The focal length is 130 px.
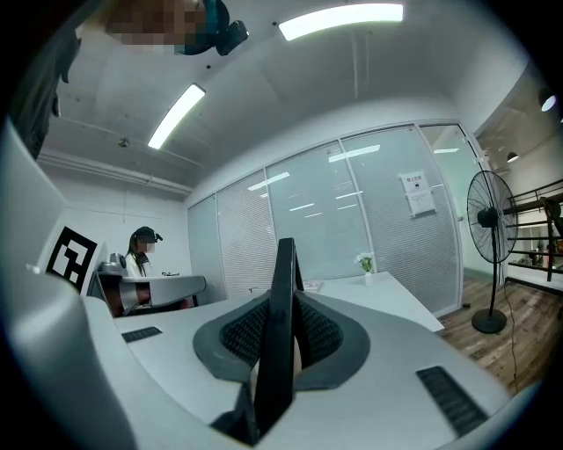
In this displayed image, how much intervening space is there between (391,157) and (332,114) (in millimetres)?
1006

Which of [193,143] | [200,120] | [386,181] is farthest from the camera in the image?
[193,143]

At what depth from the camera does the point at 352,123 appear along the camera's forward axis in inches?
53.99

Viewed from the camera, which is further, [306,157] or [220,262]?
[220,262]

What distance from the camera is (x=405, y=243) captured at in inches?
42.12

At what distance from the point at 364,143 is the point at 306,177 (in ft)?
2.759

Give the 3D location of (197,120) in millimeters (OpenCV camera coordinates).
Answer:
(-1631, -2000, 1885)

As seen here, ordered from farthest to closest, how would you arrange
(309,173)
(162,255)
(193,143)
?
1. (193,143)
2. (162,255)
3. (309,173)

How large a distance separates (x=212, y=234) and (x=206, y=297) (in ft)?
4.268

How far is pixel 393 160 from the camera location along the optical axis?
45.52 inches

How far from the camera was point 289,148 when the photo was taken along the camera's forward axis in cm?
172.2

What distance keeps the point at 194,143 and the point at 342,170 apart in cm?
304.1

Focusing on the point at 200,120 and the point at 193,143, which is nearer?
the point at 200,120

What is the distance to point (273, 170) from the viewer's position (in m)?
1.805

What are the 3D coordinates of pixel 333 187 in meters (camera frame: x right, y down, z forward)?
(0.581, -0.433, 1.436)

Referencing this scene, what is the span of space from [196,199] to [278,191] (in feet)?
6.555

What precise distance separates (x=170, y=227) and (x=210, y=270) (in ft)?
4.554

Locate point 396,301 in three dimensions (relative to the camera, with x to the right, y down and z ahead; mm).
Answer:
(632, 428, 547)

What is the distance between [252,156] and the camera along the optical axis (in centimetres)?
198.9

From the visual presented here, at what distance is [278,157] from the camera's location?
1.786 metres

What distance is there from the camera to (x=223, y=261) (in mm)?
2066

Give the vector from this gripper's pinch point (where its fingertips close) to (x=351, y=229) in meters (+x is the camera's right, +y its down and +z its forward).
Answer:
(0.736, -0.006, 1.220)

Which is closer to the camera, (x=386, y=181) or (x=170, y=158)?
(x=386, y=181)

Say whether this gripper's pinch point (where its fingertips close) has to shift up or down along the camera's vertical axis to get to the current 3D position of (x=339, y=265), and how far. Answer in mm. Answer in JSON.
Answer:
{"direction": "down", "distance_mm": 387}

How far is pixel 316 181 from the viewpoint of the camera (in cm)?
153.0

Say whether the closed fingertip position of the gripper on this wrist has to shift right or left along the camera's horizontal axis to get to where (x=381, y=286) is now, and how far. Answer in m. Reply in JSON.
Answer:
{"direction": "right", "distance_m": 0.741}

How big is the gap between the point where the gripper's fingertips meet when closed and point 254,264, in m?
1.814
